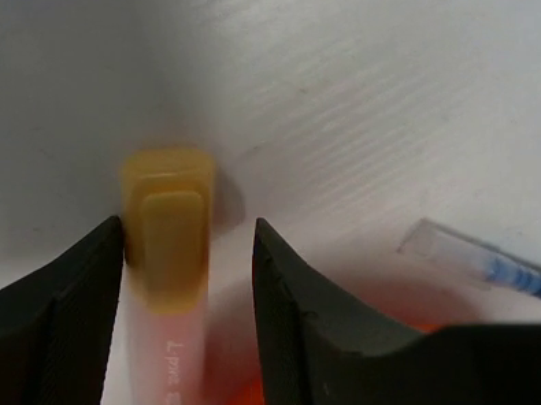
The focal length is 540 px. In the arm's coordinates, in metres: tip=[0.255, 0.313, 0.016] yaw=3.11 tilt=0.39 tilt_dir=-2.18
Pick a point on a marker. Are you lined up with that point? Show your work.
Marker: pixel (166, 285)
Spot straight below the gripper: (185, 227)
Error right in the picture ≈ -0.008 m
Error up in the picture ≈ -0.008 m
Picture right, in the arm's axes = (cos(yaw), sin(yaw)) = (cos(3.11), sin(3.11)) = (-1.000, 0.032)
Picture up, in the arm's axes = (-sin(yaw), cos(yaw)) = (-0.032, -1.000)
Move = error right × picture right + error up × picture up = -0.008 × (-1.000, 0.032) + (-0.008) × (-0.032, -1.000) = (0.008, 0.008) m
Goal = tip + move = (0.255, 0.313) + (0.008, 0.008) = (0.263, 0.321) m
Distance to move = √(0.008² + 0.008²) = 0.011 m
Lined up (within 0.02 m)? 0.011 < 0.02, so yes
